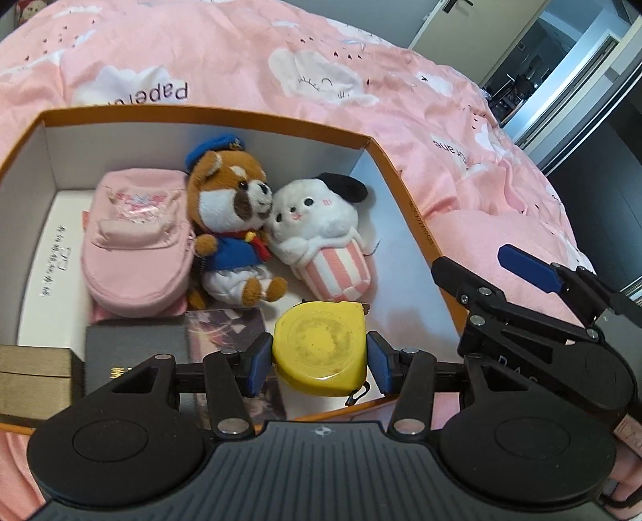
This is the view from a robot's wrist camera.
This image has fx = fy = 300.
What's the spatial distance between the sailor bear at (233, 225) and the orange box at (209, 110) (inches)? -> around 3.6 inches
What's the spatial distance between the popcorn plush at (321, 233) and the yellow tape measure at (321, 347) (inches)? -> around 4.6 inches
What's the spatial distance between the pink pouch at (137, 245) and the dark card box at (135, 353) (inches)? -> around 2.9 inches
